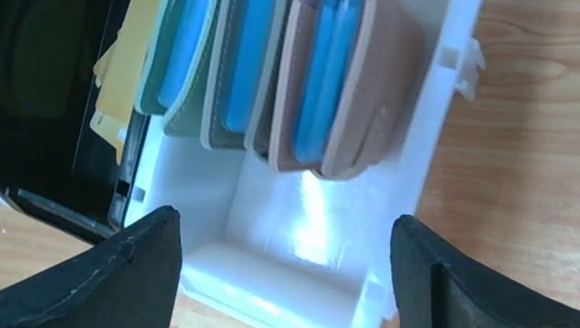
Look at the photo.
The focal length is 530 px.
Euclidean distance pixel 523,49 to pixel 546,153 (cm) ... 4.9
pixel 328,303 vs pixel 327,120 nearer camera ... pixel 327,120
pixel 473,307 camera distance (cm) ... 7.8
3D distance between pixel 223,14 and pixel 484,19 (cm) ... 13.4
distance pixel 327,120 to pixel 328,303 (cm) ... 11.2
